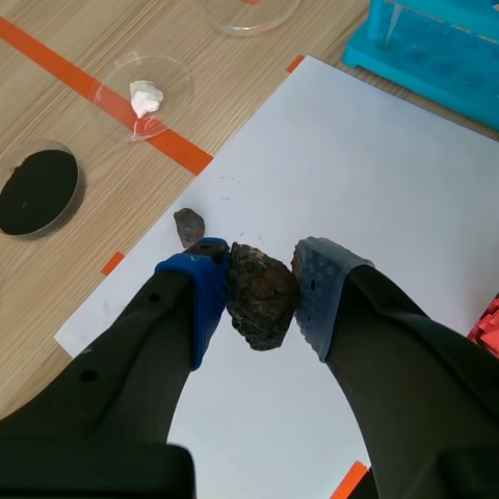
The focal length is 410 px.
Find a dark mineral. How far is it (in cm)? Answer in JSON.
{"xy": [261, 304], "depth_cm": 13.9}
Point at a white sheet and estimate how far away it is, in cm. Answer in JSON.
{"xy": [349, 165], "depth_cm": 29.1}
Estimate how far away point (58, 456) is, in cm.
5.0
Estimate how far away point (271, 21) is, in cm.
35.1
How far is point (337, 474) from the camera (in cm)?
22.8
